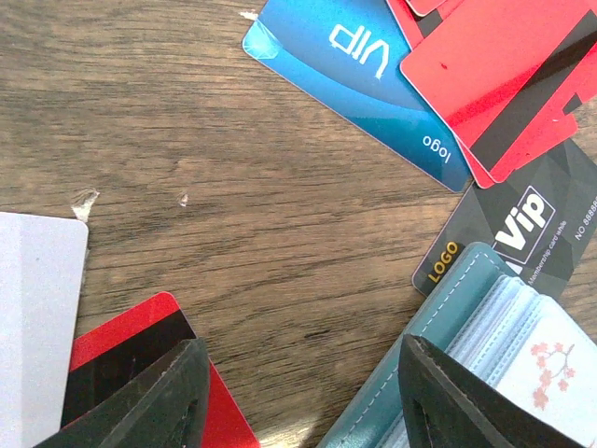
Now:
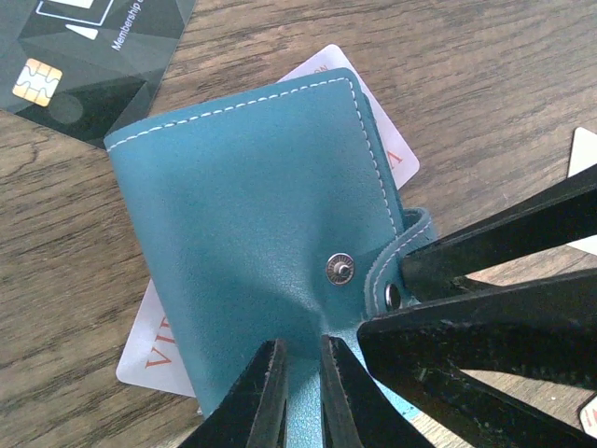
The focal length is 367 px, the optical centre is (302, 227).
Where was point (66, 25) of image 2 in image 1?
[504, 261]
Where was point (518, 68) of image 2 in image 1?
out of view
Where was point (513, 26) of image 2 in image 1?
out of view
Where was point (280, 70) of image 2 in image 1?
out of view
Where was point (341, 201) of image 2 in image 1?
out of view
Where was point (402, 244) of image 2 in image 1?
out of view
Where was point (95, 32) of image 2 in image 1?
[519, 268]
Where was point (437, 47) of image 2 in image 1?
out of view
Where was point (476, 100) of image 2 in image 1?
out of view
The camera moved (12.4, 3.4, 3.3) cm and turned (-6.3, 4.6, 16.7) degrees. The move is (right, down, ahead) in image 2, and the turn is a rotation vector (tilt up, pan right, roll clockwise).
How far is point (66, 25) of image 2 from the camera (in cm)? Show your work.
Same point in image 1: (504, 261)
Lens distortion: small
Without the rotation = (504, 261) rotated by (6.3, -4.6, -16.7) degrees = (464, 167)
Disparity in x = 464 - 66 = 398 px
Pixels from centre = 464 - 302 = 162 px
Depth = (focal length * move right - pixels from centre * move ahead) / disparity = (367 * 12.4 - 162 * 3.3) / 398 = (4550.8 - 534.6) / 398 = 4016.2 / 398 = 10.1 cm
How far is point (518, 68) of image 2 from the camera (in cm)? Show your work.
Same point in image 1: out of view, so can't triangulate
Depth by eye ~ 15.4 cm
